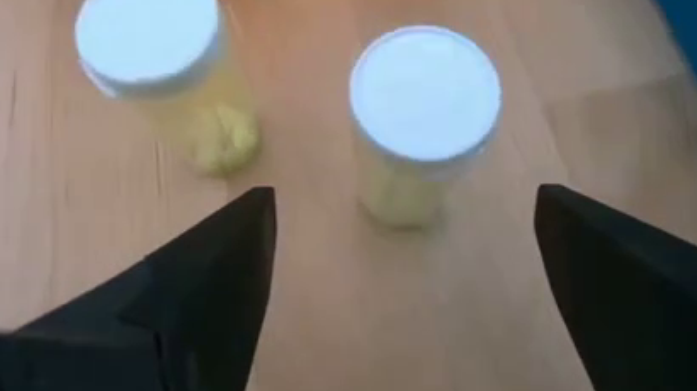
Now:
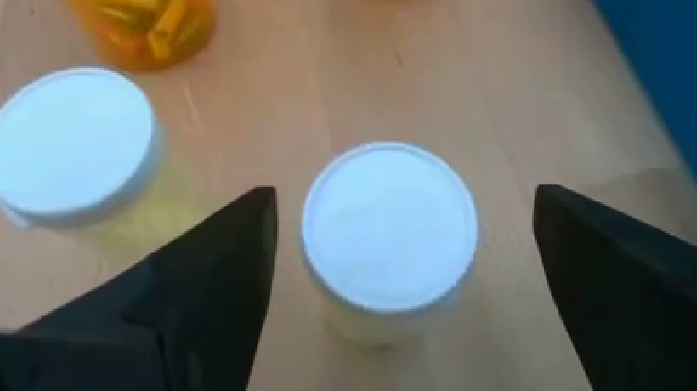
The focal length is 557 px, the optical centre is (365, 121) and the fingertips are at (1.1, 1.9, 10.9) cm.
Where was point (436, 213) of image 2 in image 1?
[464, 83]
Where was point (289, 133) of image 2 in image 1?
[324, 46]
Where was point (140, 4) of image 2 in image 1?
out of view
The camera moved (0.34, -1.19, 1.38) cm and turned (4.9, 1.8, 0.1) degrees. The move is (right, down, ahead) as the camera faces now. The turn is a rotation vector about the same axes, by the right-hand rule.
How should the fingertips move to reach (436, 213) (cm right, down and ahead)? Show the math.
Match in image 1: (464, 83)
Lens distortion: small
With the camera's turn undone = (464, 83) rotated by (-4.9, -1.8, -0.1) degrees = (446, 131)
Parallax in y = 131 - 213 = -82 px
Pixels from centre = 131 - 121 = 10 px
Depth = (focal length * move down - pixels from centre * move ahead) / parallax = (557 * (-1.19) - 10 * 1.38) / (-82) = (-662.83 - 13.8) / (-82) = -676.63 / (-82) = 8.3 cm
Right of the camera = (x - centre x) * depth / focal length = (436 - 365) * 8.3 / 557 = 1.1 cm
Down from the camera = (y - centre y) * depth / focal length = (213 - 121) * 8.3 / 557 = 1.4 cm
From the fingertips = (right, down, depth) - fingertips = (1.1, 1.4, 8.3) - (1.1, 1.9, 10.9) = (0.0, -0.5, -2.6) cm
Would closing now pinch that exact spot? maybe
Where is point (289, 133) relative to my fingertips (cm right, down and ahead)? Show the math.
Match in image 1: (324, 46)
Lens distortion: small
With the camera's turn undone = (324, 46) rotated by (-4.9, -1.8, -0.1) degrees = (307, 94)
Parallax in y = 94 - 133 = -39 px
Pixels from centre = 94 - 121 = -27 px
Depth = (focal length * move down - pixels from centre * move ahead) / parallax = (557 * (-1.19) - (-27) * 1.38) / (-39) = (-662.83 - (-37.26)) / (-39) = -625.57 / (-39) = 16.0 cm
Right of the camera = (x - centre x) * depth / focal length = (289 - 365) * 16.0 / 557 = -2.2 cm
Down from the camera = (y - centre y) * depth / focal length = (133 - 121) * 16.0 / 557 = 0.3 cm
From the fingertips = (right, down, depth) - fingertips = (-2.2, 0.3, 16.0) - (1.1, 1.9, 10.9) = (-3.3, -1.6, 5.1) cm
Would closing now pinch that exact spot? no
